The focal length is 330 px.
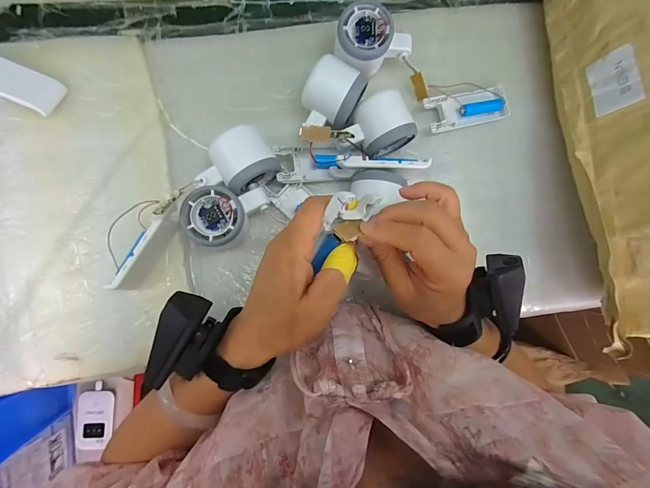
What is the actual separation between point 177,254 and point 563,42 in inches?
19.19

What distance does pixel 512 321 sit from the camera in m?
0.30

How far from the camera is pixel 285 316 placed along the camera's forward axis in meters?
0.23

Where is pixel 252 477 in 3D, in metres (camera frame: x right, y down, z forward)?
(-0.043, 0.140, 0.198)

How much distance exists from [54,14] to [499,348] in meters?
0.59

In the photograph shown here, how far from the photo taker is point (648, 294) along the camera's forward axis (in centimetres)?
31.5

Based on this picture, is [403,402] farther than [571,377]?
No

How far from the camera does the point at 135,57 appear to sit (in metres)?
0.36

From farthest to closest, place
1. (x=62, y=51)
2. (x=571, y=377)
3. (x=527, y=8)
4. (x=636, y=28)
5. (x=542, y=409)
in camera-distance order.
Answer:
1. (x=571, y=377)
2. (x=527, y=8)
3. (x=62, y=51)
4. (x=636, y=28)
5. (x=542, y=409)

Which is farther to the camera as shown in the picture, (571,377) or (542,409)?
(571,377)

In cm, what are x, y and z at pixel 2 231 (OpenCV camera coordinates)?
(-32.6, -1.3, 33.4)

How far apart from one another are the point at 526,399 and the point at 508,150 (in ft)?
0.94

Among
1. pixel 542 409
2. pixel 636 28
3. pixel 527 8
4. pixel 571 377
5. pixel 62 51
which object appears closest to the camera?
pixel 542 409

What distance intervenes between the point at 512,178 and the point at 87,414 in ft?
2.49

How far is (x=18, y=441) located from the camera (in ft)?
1.53

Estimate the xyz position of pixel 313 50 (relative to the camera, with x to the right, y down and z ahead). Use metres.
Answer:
(-0.014, -0.226, 0.386)

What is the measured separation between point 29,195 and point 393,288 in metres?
0.37

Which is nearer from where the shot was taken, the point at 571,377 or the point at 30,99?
the point at 30,99

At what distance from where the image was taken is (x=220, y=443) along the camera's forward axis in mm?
216

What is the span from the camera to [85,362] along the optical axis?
333 millimetres

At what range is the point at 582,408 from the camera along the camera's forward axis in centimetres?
24.6

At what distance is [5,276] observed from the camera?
0.33 metres

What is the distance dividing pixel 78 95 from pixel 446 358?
1.450ft
